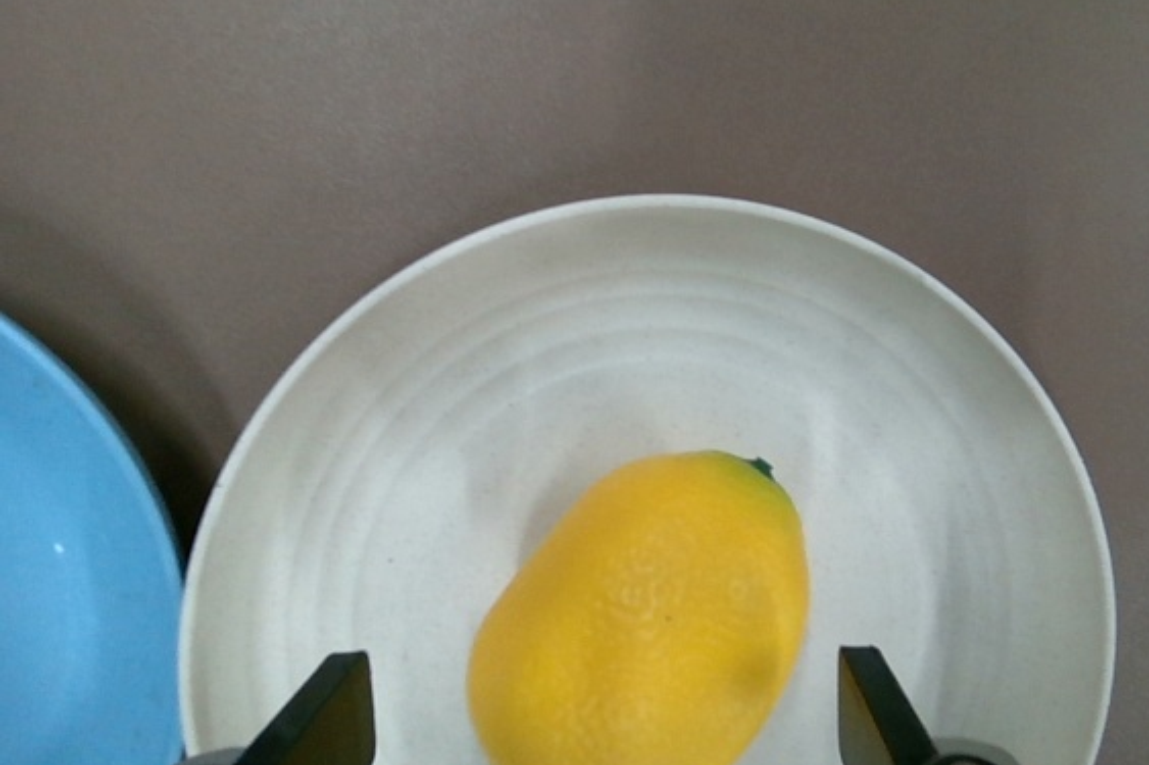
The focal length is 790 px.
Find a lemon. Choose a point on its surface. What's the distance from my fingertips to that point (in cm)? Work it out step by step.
Where the fingertips would meet: pixel (606, 661), depth: about 16.4 cm
Lemon: pixel (637, 651), depth: about 15.3 cm
Ahead = object depth - fingertip depth = 15.3 - 16.4 = -1.1 cm
Right of the fingertips: about 0.7 cm
Down from the fingertips: about -0.6 cm
Total distance = sqrt(ahead^2 + right^2 + down^2) = sqrt((-1.1)^2 + 0.7^2 + (-0.6)^2) = 1.4 cm
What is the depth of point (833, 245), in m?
0.18
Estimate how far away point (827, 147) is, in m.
0.20
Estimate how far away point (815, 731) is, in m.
0.21
